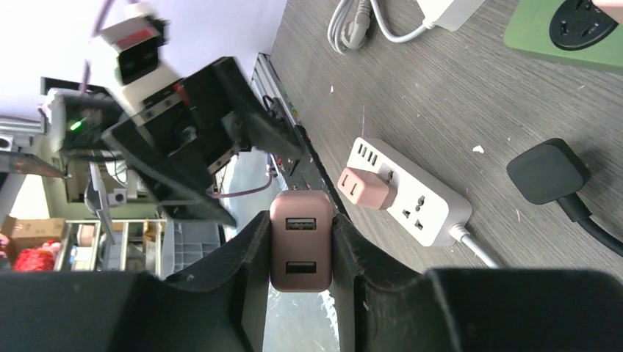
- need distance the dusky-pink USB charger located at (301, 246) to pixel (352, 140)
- As the crow flies, the dusky-pink USB charger located at (301, 246) to pixel (352, 140) is 33.8 centimetres.
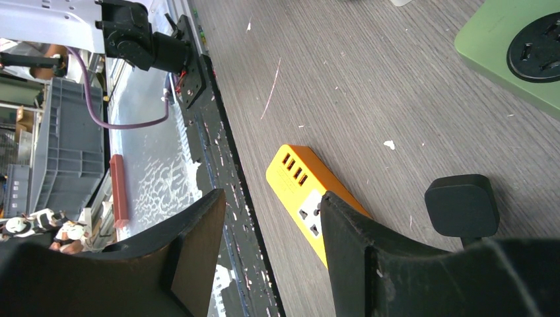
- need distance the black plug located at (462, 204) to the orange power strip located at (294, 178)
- As the crow flies, the black plug located at (462, 204) to the orange power strip located at (294, 178) is 14.5 centimetres.
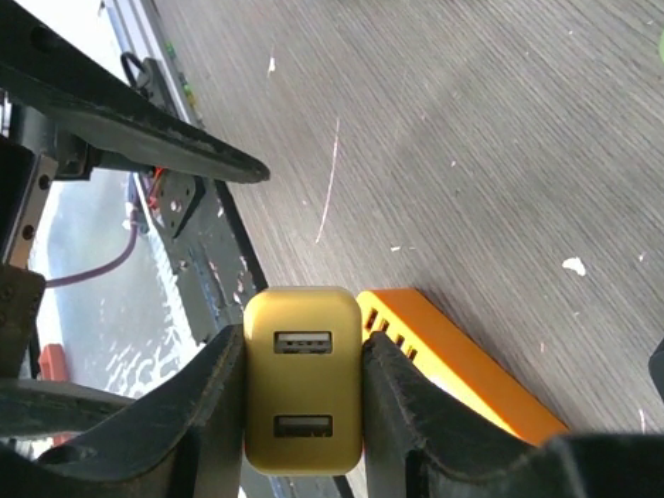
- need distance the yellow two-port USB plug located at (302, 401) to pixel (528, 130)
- As the crow flies, the yellow two-port USB plug located at (302, 401) to pixel (528, 130) is 19.2 centimetres.
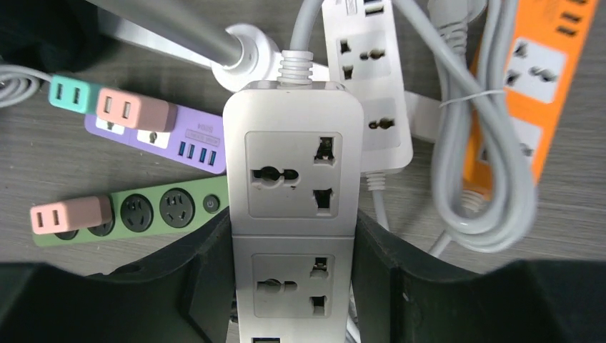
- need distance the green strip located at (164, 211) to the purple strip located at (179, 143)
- As the crow flies, the green strip located at (164, 211) to the purple strip located at (179, 143) is 6.3 centimetres.
